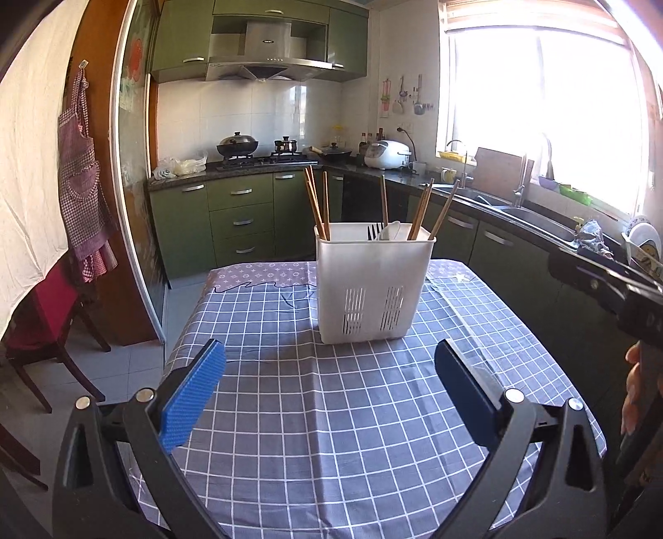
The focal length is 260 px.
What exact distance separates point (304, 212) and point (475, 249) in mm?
1352

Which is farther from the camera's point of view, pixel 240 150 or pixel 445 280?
pixel 240 150

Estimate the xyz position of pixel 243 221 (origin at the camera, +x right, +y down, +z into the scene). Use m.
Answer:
(-0.616, -0.362, 1.736)

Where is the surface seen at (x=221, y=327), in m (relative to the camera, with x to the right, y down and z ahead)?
(-0.171, 0.089, 0.374)

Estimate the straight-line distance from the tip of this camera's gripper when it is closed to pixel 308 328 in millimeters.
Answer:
260

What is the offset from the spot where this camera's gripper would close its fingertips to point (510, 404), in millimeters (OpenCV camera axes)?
(58, 8, -73)

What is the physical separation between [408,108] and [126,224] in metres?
1.988

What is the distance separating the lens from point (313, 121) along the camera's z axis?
83.89 inches

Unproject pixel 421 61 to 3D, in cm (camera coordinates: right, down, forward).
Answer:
(68.7, -156.7, 131.9)

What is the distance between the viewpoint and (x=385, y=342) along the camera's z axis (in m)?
0.361

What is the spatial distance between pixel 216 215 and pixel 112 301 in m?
0.919

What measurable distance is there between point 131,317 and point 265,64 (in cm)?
187.3

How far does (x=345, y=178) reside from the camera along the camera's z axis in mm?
1616

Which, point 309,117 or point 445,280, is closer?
point 445,280

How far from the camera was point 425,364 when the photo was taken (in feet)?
1.047

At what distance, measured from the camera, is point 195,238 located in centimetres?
162.0

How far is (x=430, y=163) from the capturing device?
63.49 inches

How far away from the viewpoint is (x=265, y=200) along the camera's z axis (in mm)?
1743

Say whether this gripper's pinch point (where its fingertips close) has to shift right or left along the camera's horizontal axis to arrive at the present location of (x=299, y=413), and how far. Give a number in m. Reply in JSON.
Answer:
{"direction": "left", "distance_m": 0.033}

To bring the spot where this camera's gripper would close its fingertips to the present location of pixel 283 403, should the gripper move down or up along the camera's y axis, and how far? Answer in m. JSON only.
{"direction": "down", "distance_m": 0.118}

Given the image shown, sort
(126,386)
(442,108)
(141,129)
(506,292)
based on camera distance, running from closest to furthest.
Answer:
(506,292) < (126,386) < (141,129) < (442,108)

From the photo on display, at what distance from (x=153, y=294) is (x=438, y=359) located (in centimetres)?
155.7

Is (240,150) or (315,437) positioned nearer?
(315,437)

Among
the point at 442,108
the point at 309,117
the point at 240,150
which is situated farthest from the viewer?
the point at 309,117

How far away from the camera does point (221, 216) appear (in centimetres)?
164.0

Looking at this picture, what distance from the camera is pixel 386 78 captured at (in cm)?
165.9

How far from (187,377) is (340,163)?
2013 millimetres
